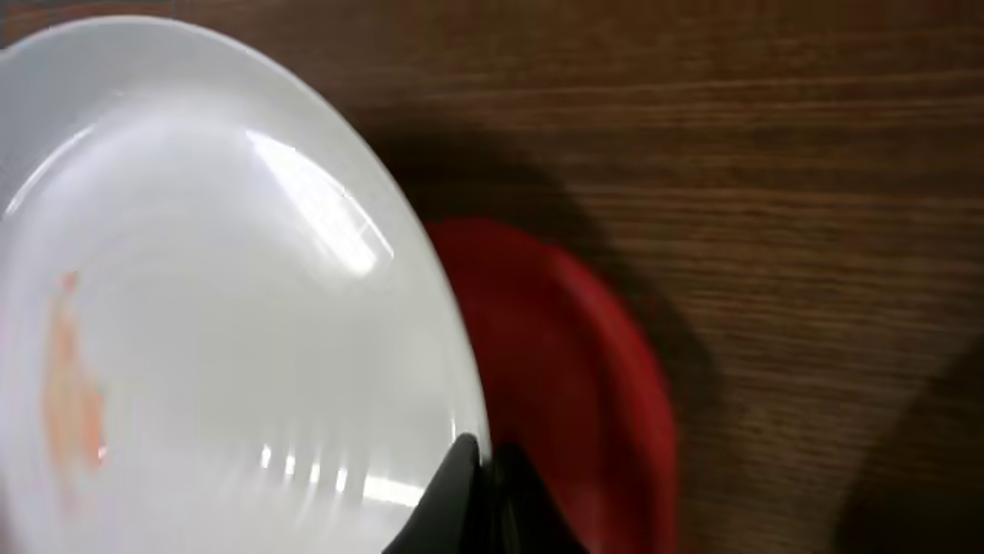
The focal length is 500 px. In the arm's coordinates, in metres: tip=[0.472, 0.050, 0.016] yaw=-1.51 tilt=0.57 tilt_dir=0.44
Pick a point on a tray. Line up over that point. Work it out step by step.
Tray: at (569, 387)
Going straight down, the gripper lands at: (511, 432)
Gap right in the image ≈ 0.014 m
Gap up in the image ≈ 0.011 m
Image right, in the arm's axes = (cos(yaw), sin(yaw)) = (cos(-1.51), sin(-1.51)) = (0.061, -0.998)
Image up, in the arm's axes = (-sin(yaw), cos(yaw)) = (0.998, 0.061)
Move = gap right × image right + gap up × image up = 0.014 × (0.061, -0.998) + 0.011 × (0.998, 0.061) = (0.012, -0.013) m
New position = tip + move = (0.472, 0.050) + (0.012, -0.013) = (0.484, 0.037) m
Distance to move = √(0.012² + (-0.013)²) = 0.018 m
Already lined up (within 0.02 m)? 0.018 < 0.02, so yes
